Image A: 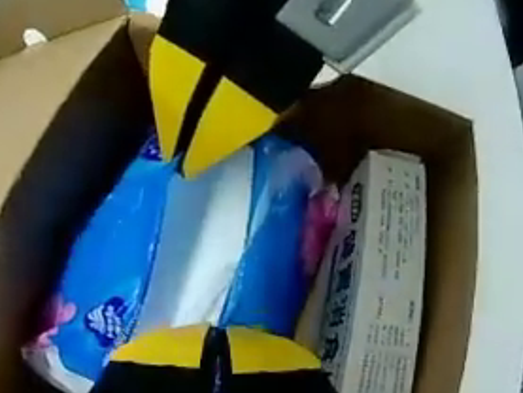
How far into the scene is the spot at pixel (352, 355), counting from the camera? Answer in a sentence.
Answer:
In this image, the depth of the spot at pixel (352, 355) is roughly 0.129 m.
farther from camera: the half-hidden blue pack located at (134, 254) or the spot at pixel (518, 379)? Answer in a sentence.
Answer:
Comparing the half-hidden blue pack located at (134, 254) with the spot at pixel (518, 379), the object at greater depth is the spot at pixel (518, 379).
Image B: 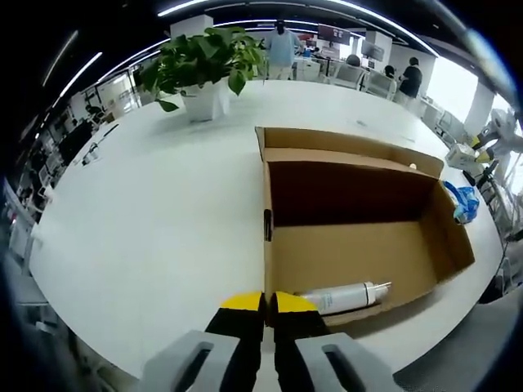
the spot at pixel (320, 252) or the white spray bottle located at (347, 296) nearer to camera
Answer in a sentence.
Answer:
Looking at the spot at pixel (320, 252) and the white spray bottle located at (347, 296), what sits nearer the lens is the white spray bottle located at (347, 296).
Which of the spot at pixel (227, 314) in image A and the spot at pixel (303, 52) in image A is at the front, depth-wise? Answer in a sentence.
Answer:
Of the spot at pixel (227, 314) in image A and the spot at pixel (303, 52) in image A, the lower depth value goes to the spot at pixel (303, 52) in image A.
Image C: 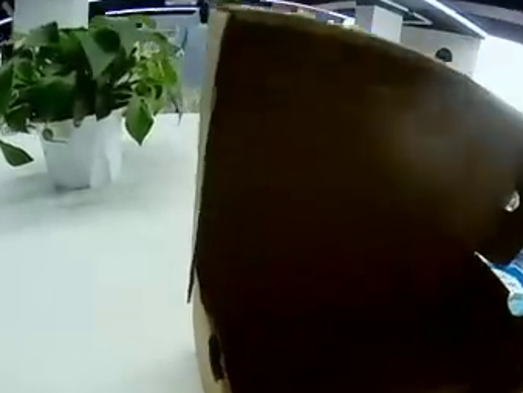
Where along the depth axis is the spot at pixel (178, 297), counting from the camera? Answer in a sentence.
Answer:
The picture puts the spot at pixel (178, 297) at a depth of 0.300 m.
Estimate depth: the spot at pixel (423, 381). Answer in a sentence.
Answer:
The spot at pixel (423, 381) sits 0.229 m from the camera.
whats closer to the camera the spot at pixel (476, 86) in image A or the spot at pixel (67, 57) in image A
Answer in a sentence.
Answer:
Of the spot at pixel (476, 86) in image A and the spot at pixel (67, 57) in image A, the camera is closer to the spot at pixel (67, 57) in image A.
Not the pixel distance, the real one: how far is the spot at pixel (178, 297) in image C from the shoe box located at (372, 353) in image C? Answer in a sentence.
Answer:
As the crow flies, the spot at pixel (178, 297) in image C to the shoe box located at (372, 353) in image C is 0.193 m.
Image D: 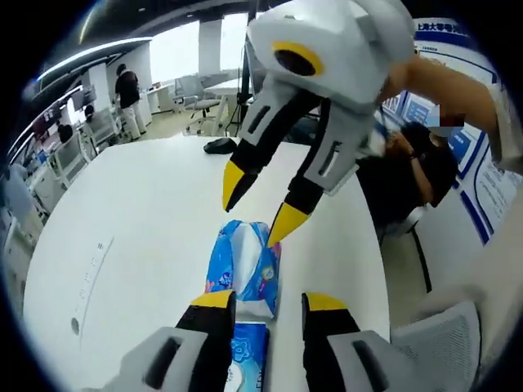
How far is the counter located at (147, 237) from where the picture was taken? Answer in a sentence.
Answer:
From where the picture was taken, the counter located at (147, 237) is about 0.276 m away.
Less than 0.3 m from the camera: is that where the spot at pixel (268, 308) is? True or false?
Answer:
true
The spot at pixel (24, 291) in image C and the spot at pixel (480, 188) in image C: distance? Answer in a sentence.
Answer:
The 3D distance between the spot at pixel (24, 291) in image C and the spot at pixel (480, 188) in image C comes to 0.461 m.
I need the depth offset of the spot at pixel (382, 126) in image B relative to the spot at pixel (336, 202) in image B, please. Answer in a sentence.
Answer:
The spot at pixel (382, 126) in image B is farther from the camera than the spot at pixel (336, 202) in image B by 0.244 m.
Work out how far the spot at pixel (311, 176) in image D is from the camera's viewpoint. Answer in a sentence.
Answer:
The picture puts the spot at pixel (311, 176) in image D at a depth of 0.113 m.
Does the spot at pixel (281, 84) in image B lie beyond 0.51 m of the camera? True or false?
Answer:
true
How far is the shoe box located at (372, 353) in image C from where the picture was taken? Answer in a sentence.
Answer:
The camera is separated from the shoe box located at (372, 353) in image C by 0.259 m.
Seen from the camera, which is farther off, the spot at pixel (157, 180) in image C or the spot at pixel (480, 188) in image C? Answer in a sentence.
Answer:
Between the spot at pixel (157, 180) in image C and the spot at pixel (480, 188) in image C, the one lying at greater depth is the spot at pixel (157, 180) in image C.
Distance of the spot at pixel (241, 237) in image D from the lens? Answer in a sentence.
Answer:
The camera depth at the spot at pixel (241, 237) in image D is 0.232 m.
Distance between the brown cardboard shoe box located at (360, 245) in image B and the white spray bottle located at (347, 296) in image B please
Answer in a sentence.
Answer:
The brown cardboard shoe box located at (360, 245) in image B and the white spray bottle located at (347, 296) in image B are 0.083 m apart.
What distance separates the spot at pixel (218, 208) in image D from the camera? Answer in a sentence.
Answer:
From the lens, the spot at pixel (218, 208) in image D is about 0.337 m away.
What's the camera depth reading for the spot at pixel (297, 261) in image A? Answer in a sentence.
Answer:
The spot at pixel (297, 261) in image A is at a depth of 0.146 m.
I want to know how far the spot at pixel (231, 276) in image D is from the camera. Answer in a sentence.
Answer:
The spot at pixel (231, 276) in image D is at a depth of 0.198 m.
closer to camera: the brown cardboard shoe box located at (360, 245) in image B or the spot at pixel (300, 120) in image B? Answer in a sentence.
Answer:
For the brown cardboard shoe box located at (360, 245) in image B versus the spot at pixel (300, 120) in image B, closer to the camera is the brown cardboard shoe box located at (360, 245) in image B.
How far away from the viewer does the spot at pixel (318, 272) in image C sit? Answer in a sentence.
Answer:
Judging by eye, the spot at pixel (318, 272) in image C is 0.240 m from the camera.
